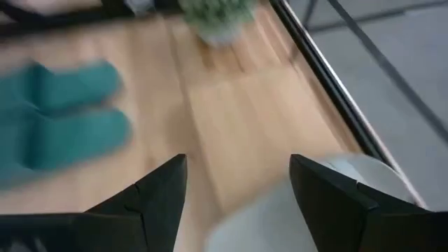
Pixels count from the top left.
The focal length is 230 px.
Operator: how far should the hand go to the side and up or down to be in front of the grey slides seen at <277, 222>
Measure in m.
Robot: right: 0.05 m, down: 0.14 m
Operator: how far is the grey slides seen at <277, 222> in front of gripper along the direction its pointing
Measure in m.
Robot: 0.11 m
